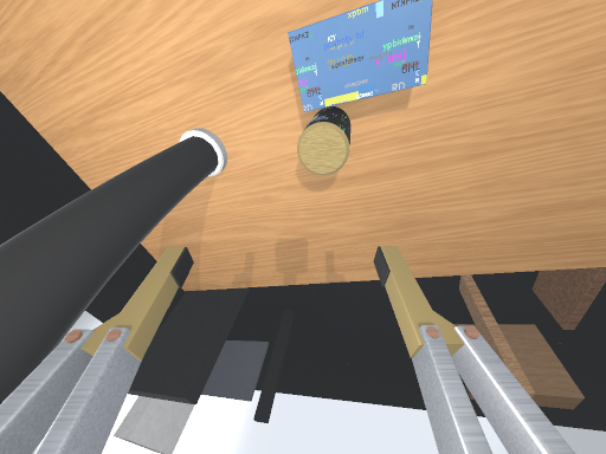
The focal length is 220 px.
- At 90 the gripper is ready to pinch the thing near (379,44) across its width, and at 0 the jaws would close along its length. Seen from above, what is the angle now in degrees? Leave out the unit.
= 14
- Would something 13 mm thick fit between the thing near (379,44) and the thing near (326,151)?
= nope
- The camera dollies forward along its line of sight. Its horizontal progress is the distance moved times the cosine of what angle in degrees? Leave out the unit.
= 52
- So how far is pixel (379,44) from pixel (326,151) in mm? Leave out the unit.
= 127
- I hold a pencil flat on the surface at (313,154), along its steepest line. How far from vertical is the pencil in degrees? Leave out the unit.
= 90
